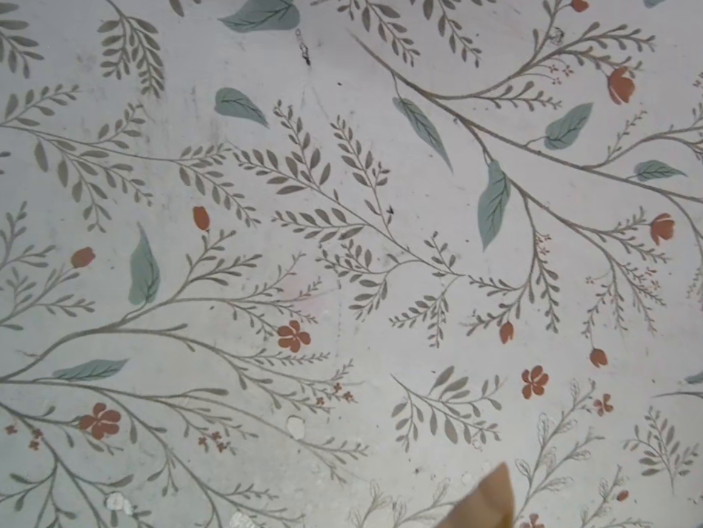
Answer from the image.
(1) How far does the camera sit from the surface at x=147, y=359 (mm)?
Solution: 242 millimeters
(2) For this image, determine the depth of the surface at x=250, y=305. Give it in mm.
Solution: 242 millimeters
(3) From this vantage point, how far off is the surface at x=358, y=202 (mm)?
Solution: 240 millimeters
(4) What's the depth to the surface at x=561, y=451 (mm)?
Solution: 259 millimeters
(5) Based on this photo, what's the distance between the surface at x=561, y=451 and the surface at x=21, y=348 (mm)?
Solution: 263 millimeters
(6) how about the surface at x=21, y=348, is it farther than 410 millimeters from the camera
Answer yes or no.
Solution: no
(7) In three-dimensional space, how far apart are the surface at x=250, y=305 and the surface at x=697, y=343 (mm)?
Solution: 246 millimeters
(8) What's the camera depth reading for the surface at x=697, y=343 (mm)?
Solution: 258 millimeters
